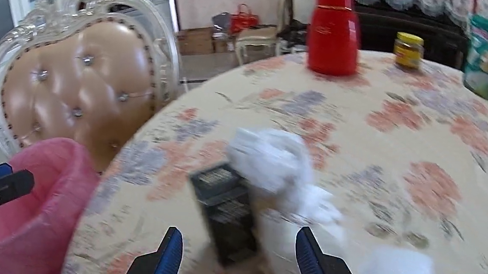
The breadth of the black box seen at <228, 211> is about 3.6 centimetres.
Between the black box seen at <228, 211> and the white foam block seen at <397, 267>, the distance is 12.8 centimetres.
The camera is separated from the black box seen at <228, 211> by 18.8 centimetres.
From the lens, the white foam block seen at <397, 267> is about 14.4 centimetres away.
